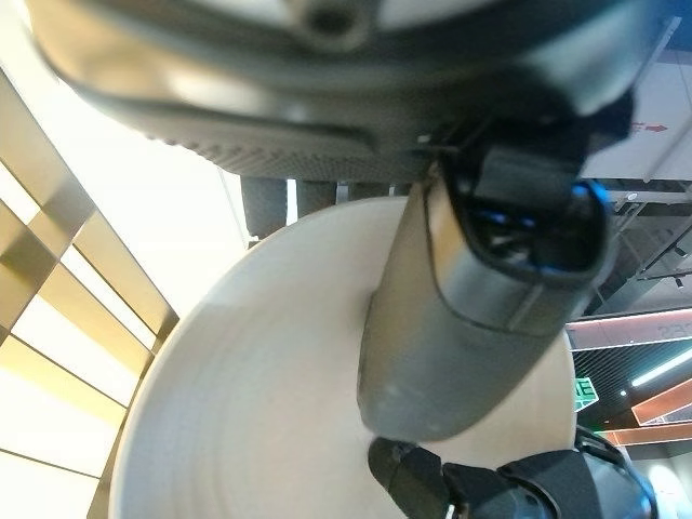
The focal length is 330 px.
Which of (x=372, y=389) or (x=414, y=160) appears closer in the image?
(x=414, y=160)

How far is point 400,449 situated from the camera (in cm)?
14.8

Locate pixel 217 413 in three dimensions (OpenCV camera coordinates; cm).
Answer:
(-4.9, 4.8, 11.2)

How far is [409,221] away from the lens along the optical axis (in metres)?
0.072

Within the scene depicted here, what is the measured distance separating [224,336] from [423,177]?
0.076 m

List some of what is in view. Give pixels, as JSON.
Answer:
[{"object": "plate", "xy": [250, 377]}]

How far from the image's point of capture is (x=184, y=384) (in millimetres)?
98

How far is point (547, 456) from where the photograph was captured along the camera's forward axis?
171mm

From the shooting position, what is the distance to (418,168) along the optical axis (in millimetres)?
68

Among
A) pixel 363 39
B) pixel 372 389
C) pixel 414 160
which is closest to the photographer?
pixel 363 39

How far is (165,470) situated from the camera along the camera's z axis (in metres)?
0.103

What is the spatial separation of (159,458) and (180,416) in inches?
0.52

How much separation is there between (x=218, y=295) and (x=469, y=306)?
0.234 feet

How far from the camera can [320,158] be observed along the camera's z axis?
6.5 centimetres

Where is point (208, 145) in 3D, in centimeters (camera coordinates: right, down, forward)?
(-3.0, -2.5, 6.4)

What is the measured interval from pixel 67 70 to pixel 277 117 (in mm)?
34

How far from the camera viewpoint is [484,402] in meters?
0.085

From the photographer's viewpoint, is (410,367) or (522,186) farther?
(410,367)
